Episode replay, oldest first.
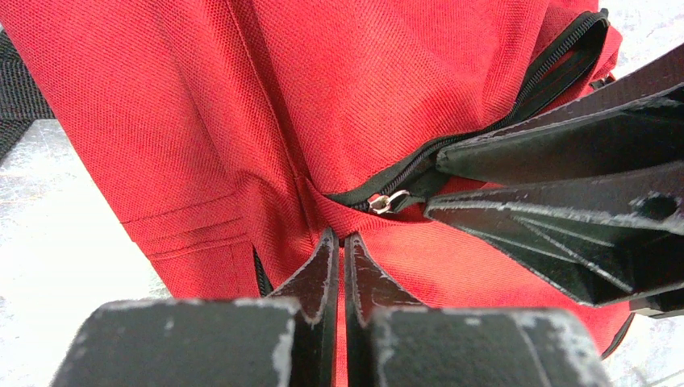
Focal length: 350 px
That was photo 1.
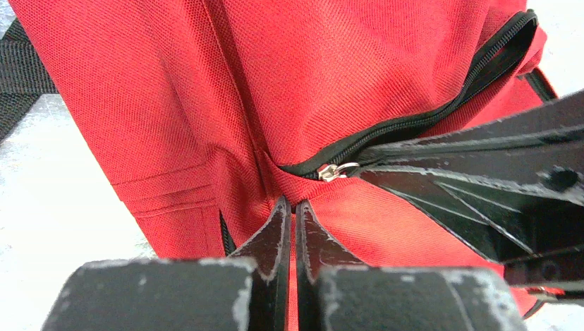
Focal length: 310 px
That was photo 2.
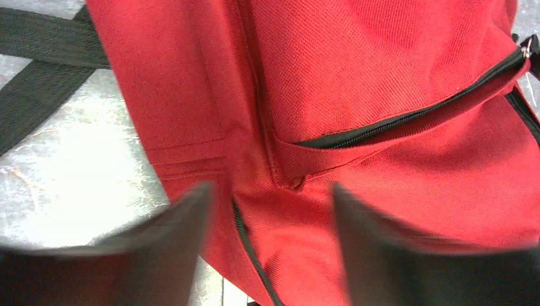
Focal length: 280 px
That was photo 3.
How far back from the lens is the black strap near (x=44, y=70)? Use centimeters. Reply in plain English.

16.2 centimetres or so.

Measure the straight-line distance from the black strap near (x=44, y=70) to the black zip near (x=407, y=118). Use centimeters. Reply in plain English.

It's about 21.1 centimetres.

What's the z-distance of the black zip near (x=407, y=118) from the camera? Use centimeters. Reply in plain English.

The black zip near (x=407, y=118) sits about 14.8 centimetres away.

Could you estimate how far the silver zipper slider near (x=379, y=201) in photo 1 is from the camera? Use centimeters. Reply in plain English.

It's roughly 13.6 centimetres from the lens.

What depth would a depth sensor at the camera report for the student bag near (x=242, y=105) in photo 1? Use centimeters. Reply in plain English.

12.7 centimetres from the camera.

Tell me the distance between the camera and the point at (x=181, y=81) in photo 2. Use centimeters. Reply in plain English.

13.0 centimetres.

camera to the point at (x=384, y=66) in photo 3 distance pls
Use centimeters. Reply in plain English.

About 13.3 centimetres.

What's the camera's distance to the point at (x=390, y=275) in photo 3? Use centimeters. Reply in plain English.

7.2 centimetres or so.

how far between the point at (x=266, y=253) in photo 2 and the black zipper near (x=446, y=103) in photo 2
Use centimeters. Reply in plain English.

Approximately 13.0 centimetres.

